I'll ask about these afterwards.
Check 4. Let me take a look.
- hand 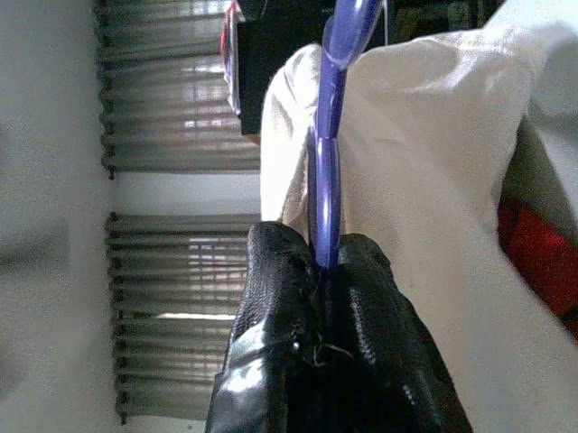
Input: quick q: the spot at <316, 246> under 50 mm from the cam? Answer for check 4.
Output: no
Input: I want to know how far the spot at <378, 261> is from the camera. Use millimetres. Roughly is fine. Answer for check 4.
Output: 79 mm, roughly.
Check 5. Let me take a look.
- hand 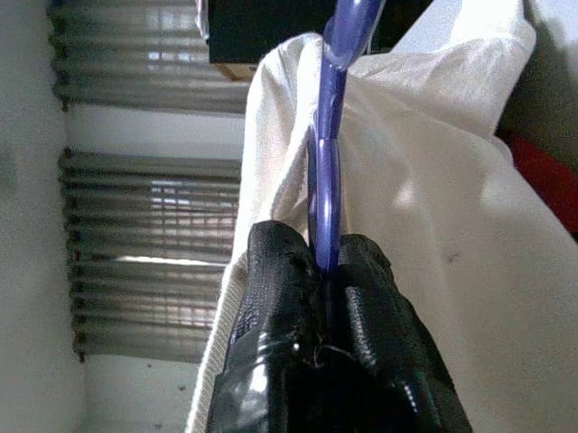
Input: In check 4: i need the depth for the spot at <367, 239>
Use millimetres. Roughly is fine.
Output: Approximately 90 mm.
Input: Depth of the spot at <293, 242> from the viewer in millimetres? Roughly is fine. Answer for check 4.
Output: It's 79 mm away.
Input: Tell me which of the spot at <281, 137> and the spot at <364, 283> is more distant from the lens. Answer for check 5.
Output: The spot at <281, 137> is the farther one.
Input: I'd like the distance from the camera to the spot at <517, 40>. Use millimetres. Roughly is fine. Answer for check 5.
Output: I'd estimate 245 mm.
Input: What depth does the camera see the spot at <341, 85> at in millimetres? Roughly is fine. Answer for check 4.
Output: I'd estimate 78 mm.
